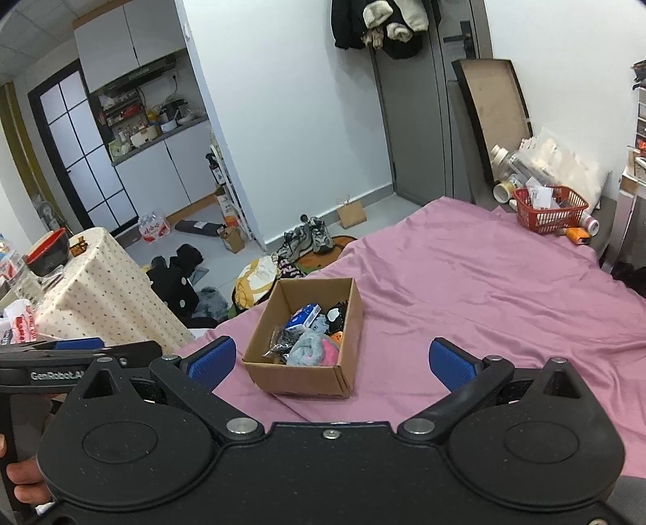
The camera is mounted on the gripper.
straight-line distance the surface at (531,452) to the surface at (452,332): 0.473m
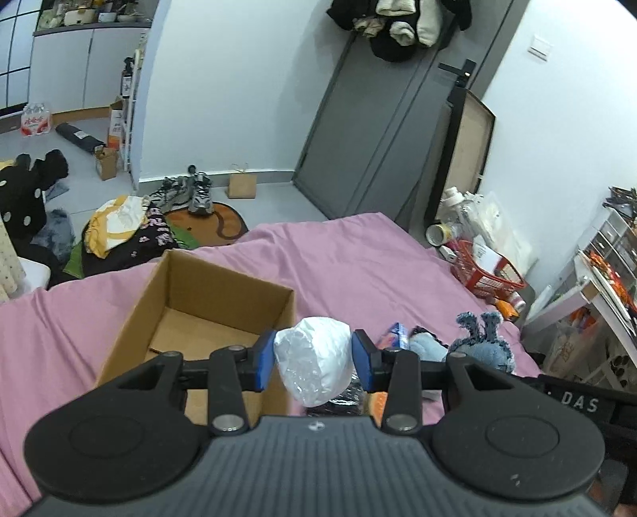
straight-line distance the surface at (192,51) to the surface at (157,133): 0.370m
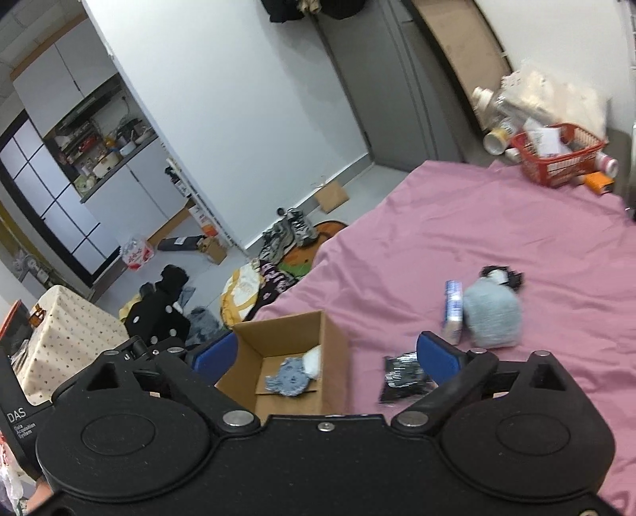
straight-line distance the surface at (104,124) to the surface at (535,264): 2.974m
